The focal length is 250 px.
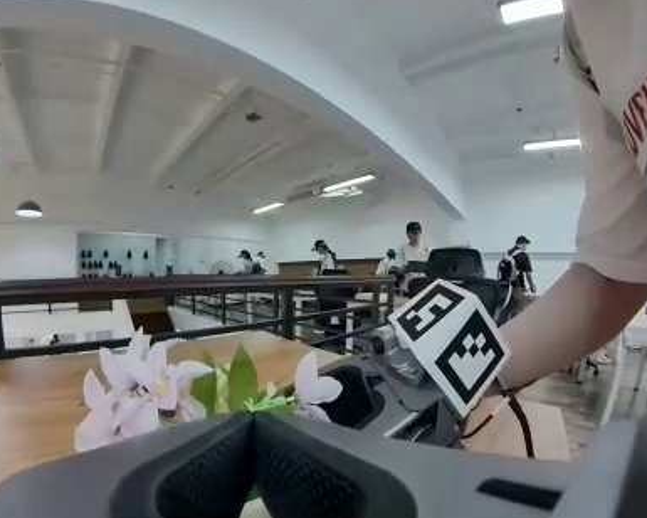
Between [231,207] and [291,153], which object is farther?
[231,207]

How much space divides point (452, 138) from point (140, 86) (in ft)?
16.36

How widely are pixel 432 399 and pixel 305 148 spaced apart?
16.530ft

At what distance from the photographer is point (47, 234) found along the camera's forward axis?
3387mm

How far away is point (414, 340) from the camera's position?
0.21m

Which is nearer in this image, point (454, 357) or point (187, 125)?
point (454, 357)

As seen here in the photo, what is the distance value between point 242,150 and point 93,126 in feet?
9.25

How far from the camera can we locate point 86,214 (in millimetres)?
4029

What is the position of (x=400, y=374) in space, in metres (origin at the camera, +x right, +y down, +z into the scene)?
(0.066, 0.092, 0.199)

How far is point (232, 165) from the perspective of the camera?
16.790 feet

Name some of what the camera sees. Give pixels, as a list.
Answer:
- flowers (162,385)

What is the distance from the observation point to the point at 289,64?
1.33 m

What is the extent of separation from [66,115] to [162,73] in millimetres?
1944

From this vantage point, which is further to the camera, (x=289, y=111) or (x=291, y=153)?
(x=291, y=153)

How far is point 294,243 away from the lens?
6185mm

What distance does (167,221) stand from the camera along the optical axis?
17.928ft

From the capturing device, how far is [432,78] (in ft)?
9.70

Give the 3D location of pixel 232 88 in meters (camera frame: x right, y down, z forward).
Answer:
(-1.115, -2.408, 3.063)
